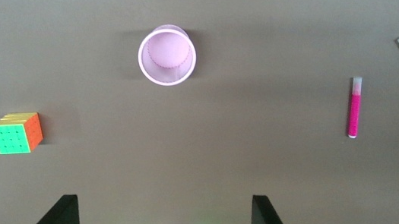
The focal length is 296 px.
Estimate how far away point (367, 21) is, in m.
0.547
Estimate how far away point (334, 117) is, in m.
0.612
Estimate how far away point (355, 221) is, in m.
0.707
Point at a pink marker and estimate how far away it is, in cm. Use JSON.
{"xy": [354, 107], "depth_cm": 59.9}
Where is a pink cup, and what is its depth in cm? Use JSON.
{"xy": [167, 54], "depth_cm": 55.1}
